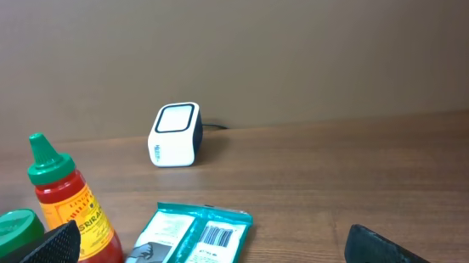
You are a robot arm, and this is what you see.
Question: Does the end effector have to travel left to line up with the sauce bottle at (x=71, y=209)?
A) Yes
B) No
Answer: A) Yes

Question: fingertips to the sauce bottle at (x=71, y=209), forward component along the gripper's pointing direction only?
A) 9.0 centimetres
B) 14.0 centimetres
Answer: B) 14.0 centimetres

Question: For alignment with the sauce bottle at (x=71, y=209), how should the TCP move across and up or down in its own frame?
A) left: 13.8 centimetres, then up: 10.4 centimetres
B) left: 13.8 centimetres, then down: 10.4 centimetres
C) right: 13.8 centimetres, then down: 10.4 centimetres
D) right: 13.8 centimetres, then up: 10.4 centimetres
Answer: B) left: 13.8 centimetres, then down: 10.4 centimetres

